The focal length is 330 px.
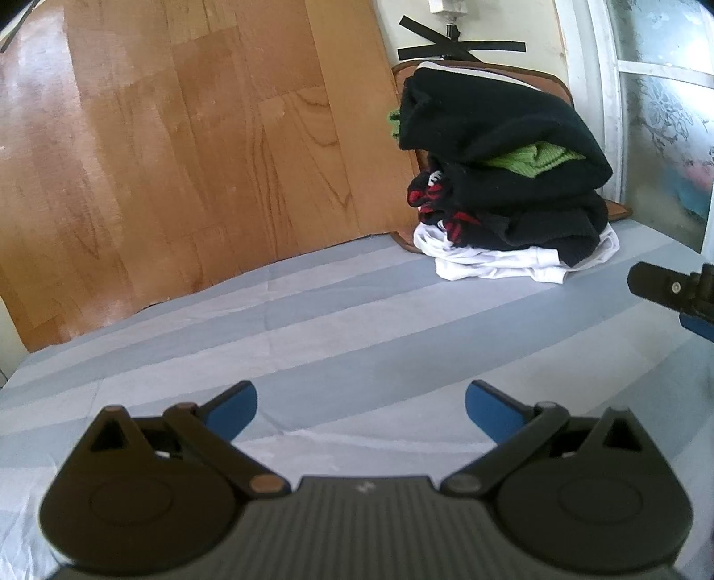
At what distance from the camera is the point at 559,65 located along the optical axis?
1.259 feet

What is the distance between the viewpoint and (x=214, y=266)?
426mm

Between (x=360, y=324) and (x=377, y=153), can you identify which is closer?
(x=360, y=324)

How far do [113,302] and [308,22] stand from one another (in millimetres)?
478

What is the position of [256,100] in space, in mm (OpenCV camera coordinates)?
(-128, -242, 327)

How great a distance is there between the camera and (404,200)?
42.7 centimetres

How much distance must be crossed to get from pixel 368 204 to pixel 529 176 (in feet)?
0.723

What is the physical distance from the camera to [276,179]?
0.385 m

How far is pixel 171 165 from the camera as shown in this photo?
343 mm

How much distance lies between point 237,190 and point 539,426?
0.409m

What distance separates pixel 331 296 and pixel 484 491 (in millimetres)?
286

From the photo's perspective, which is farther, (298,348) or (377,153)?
(377,153)

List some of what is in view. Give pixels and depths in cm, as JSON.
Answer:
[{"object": "striped bed sheet", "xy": [357, 330], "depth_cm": 27.6}, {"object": "wood-pattern board", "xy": [179, 156], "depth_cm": 34.0}]

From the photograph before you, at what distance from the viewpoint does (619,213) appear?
36.0cm

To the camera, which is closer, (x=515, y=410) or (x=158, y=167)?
(x=515, y=410)

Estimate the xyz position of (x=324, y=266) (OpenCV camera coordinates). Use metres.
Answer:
(-0.048, -0.047, 0.395)

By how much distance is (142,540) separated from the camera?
36 millimetres

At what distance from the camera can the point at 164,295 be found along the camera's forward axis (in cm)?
42.9
